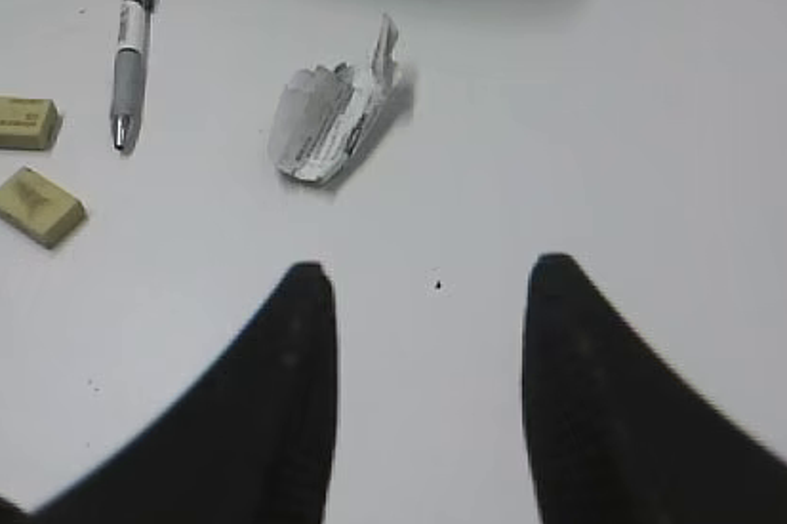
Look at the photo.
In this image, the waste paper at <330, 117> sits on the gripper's left.
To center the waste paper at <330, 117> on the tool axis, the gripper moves 0.04 m to the left and 0.09 m down.
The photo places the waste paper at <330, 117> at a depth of 0.41 m.
